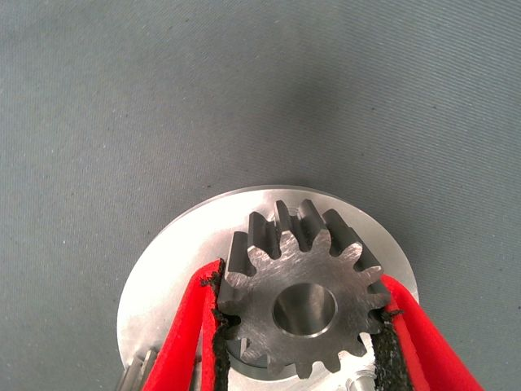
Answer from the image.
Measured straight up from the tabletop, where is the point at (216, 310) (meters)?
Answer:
0.060 m.
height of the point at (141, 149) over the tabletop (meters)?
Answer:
0.000 m.
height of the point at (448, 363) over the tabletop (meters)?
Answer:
0.079 m.
